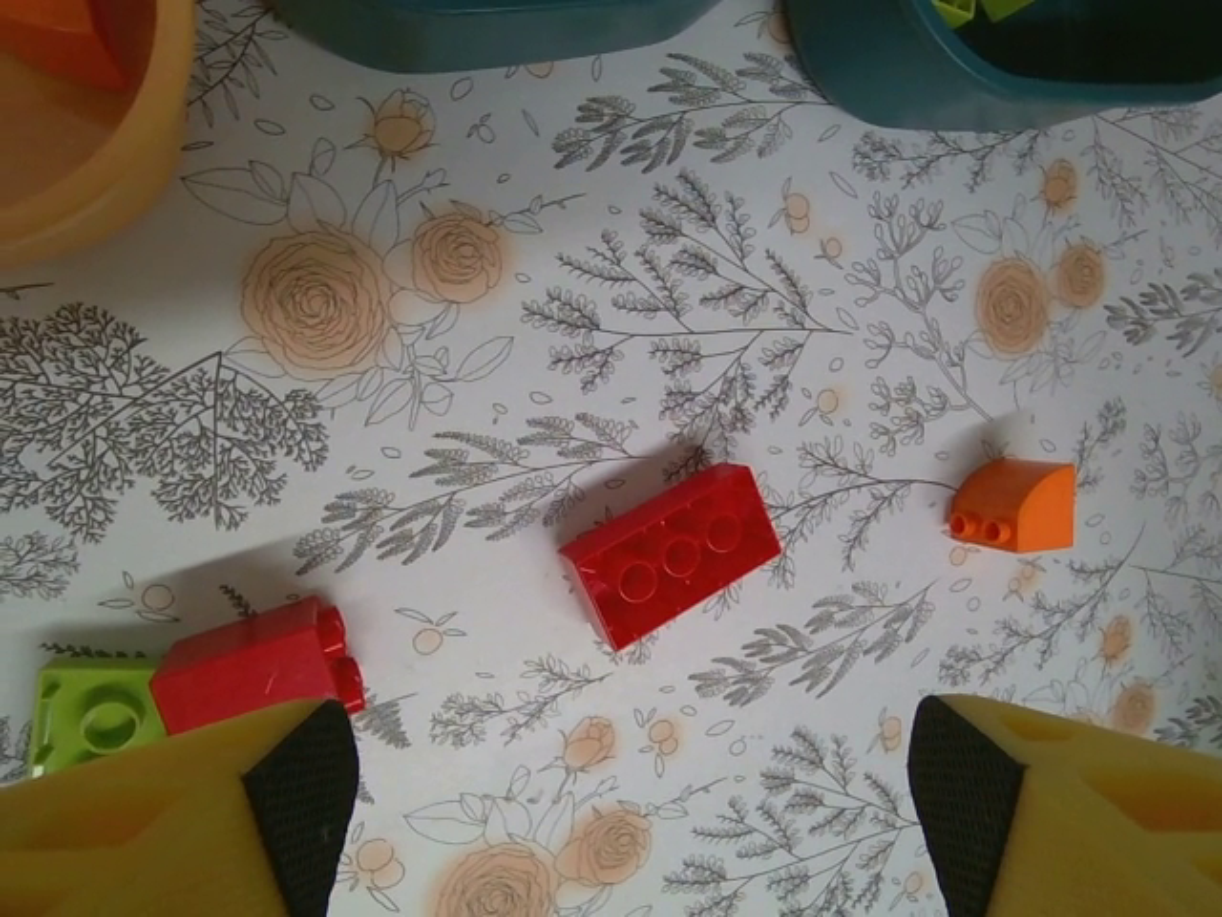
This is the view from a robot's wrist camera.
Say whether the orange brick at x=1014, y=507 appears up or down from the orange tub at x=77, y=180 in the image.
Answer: down
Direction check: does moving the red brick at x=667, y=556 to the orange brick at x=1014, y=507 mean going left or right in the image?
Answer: right
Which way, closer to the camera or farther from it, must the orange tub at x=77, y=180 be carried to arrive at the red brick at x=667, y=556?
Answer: farther
